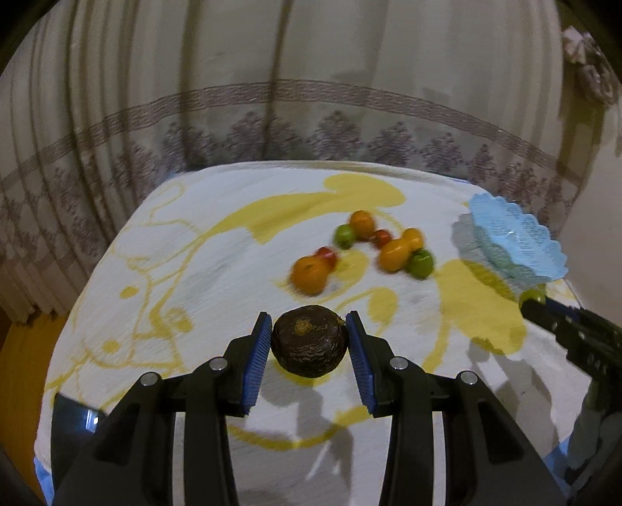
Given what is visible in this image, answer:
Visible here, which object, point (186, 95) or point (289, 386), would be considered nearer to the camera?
point (289, 386)

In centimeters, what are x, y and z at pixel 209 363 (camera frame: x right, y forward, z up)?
(-3.7, 7.7, -3.9)

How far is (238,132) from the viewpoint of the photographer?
477mm

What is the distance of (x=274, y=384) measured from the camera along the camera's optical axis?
173 mm

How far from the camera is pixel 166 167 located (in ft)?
1.513

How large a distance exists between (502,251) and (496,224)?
0.170 metres

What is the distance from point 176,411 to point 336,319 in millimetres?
85

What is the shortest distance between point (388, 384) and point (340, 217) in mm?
296

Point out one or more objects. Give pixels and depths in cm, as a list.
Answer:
- dark brown wrinkled avocado (309, 342): 10.6 cm

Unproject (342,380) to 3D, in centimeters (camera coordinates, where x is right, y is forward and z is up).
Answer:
(2.8, 18.0, -10.3)

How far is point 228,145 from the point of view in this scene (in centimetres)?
49.3

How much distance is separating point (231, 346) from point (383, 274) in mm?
220

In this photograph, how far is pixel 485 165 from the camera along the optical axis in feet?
1.800

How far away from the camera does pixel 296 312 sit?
0.123 m

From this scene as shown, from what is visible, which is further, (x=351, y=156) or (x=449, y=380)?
(x=351, y=156)

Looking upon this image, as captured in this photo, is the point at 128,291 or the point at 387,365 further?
the point at 128,291

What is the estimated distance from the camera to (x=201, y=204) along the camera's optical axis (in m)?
0.347

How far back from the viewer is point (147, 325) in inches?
7.55
